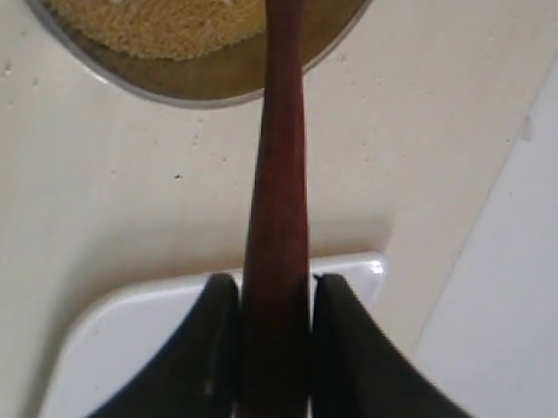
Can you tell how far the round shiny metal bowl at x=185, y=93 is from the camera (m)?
0.182m.
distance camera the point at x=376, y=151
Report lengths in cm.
38.6cm.
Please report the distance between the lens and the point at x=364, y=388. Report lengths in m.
0.080m.
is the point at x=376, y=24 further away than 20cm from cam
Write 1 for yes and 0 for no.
1
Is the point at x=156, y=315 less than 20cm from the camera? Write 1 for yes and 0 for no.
0
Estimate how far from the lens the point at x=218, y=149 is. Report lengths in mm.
292mm.
